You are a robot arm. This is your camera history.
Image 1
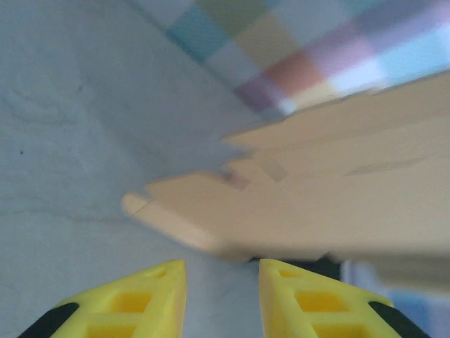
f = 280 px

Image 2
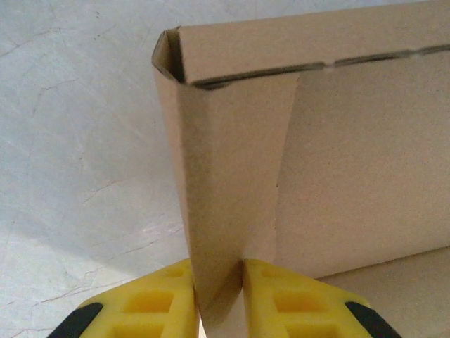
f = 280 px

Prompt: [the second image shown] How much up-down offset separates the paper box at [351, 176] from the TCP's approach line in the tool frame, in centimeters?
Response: Up: 1.5 cm

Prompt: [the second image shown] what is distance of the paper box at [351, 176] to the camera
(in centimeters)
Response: About 12.4 cm

